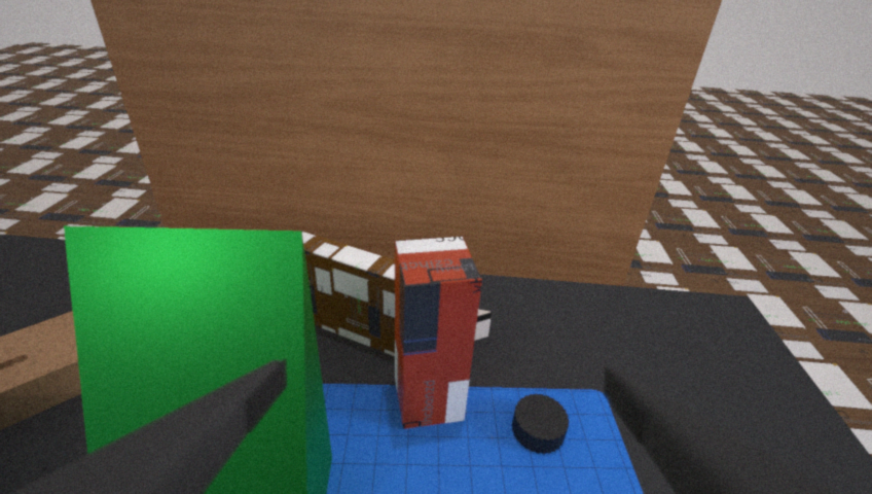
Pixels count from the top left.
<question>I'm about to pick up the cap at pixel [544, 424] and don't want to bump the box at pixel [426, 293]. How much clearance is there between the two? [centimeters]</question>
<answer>4</answer>
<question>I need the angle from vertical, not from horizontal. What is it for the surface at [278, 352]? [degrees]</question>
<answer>24</answer>
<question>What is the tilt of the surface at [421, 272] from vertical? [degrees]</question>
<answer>90</answer>
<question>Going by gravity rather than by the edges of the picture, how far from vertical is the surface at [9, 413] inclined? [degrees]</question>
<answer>0</answer>
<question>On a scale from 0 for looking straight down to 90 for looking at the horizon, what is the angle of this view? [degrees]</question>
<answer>56</answer>
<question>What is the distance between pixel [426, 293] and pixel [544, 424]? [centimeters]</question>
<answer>15</answer>
